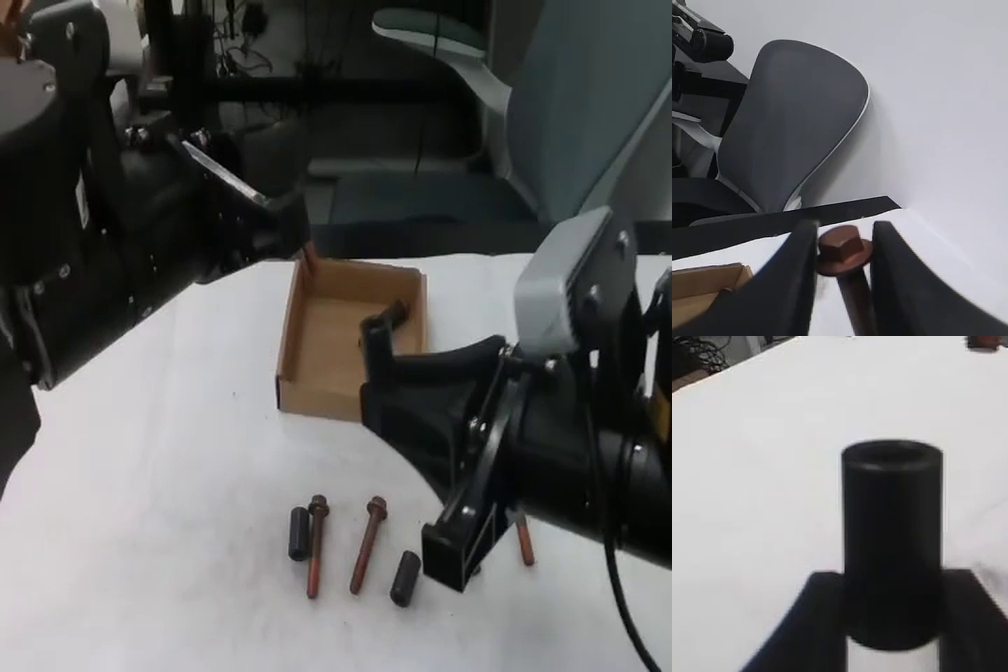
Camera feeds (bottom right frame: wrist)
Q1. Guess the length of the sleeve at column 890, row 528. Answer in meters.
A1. ~0.037 m.

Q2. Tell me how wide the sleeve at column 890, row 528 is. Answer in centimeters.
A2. ~1.7 cm.

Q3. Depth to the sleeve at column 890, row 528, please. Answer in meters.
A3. ~0.108 m.

